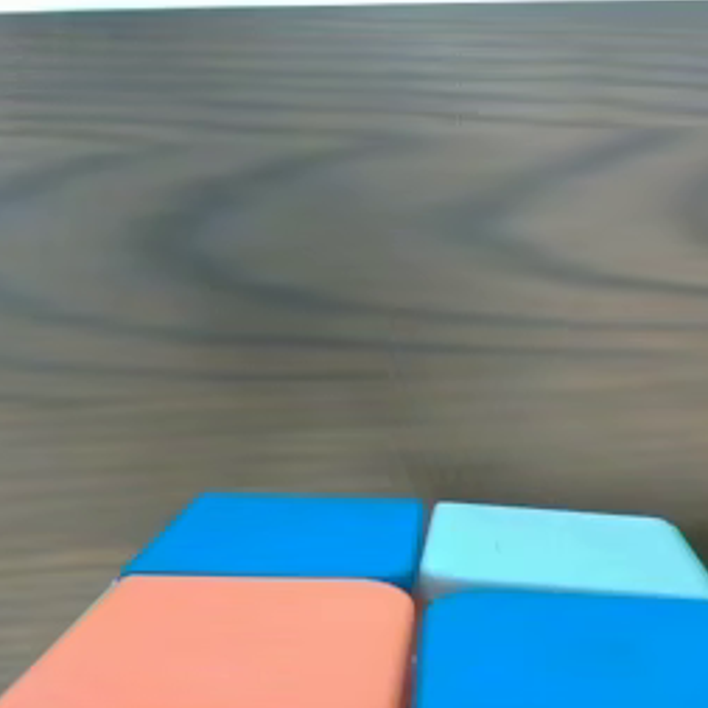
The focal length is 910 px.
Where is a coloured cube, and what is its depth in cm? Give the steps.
Pixel: (496, 547)
Edges: (426, 551), (692, 553)
Size in the image = sqrt((692 - 426)^2 + (553 - 551)^2) = 266 px
True size ≈ 2.6 cm
Depth = focal length * true size / size in the image = 910 * 2.6 / 266 = 8.9 cm
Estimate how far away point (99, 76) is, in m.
0.340
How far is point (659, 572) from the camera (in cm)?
8.4
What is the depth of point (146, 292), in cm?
31.8
